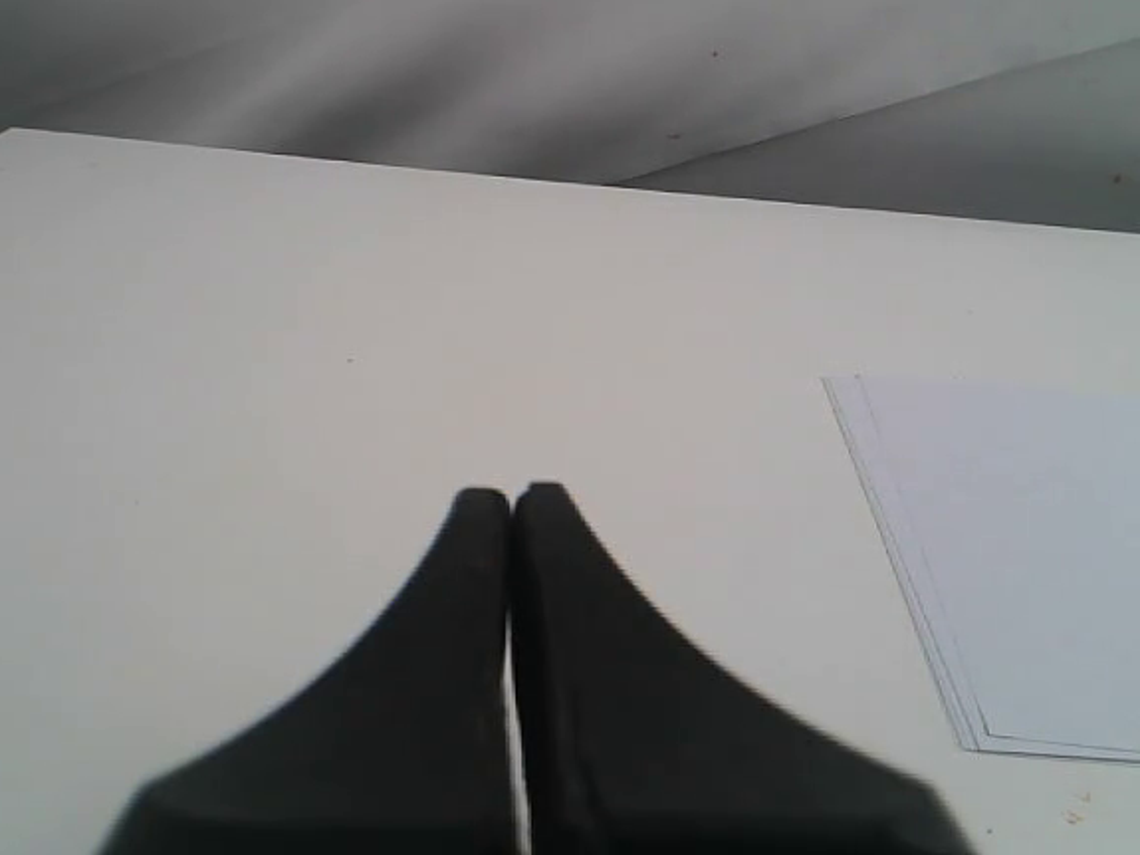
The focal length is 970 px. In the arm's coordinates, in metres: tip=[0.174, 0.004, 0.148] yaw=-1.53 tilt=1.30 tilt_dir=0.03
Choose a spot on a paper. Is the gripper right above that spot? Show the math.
Paper: pixel (1002, 488)
Going straight down, the gripper lands: below the picture
Offset right in the picture ≈ 0.221 m
Offset up in the picture ≈ 0.225 m
Picture right, in the arm's axes = (cos(yaw), sin(yaw)) = (cos(-1.53), sin(-1.53)) = (0.041, -0.999)
Picture up, in the arm's axes = (-sin(yaw), cos(yaw)) = (0.999, 0.041)
Move = offset right × picture right + offset up × picture up = 0.221 × (0.041, -0.999) + 0.225 × (0.999, 0.041) = (0.234, -0.212) m
New position = tip + move = (0.174, 0.004) + (0.234, -0.212) = (0.408, -0.208) m
Distance to move = √(0.234² + (-0.212)²) = 0.316 m
Lined up (within 0.02 m)? 0.316 ≥ 0.02, so no
